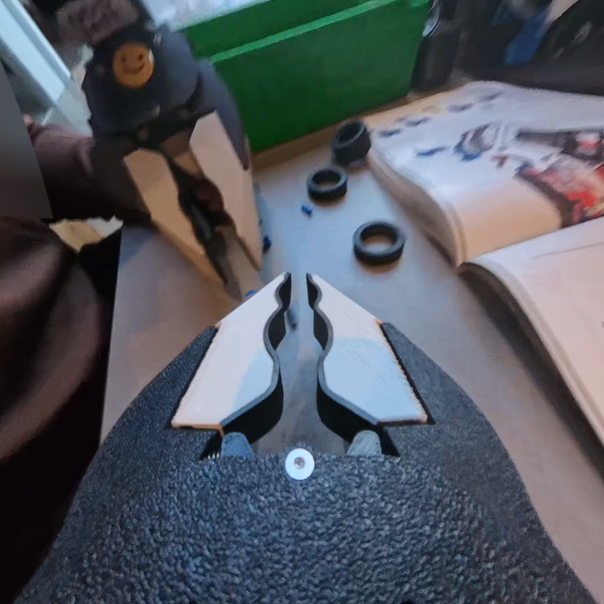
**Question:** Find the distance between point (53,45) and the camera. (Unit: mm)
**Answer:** Roughly 3252 mm.

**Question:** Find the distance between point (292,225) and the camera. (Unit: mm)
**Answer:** Roughly 257 mm.

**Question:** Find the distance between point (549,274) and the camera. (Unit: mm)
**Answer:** Roughly 156 mm.

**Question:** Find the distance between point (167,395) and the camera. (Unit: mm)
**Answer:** Roughly 70 mm.

